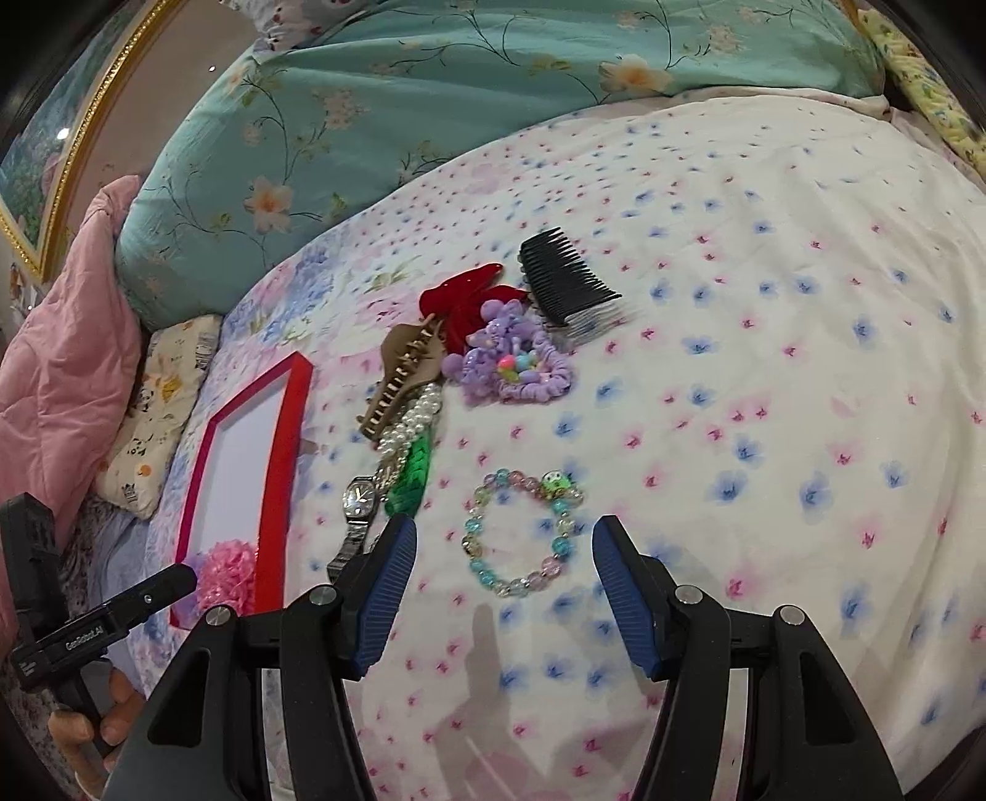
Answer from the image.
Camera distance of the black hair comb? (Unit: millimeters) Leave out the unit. 217
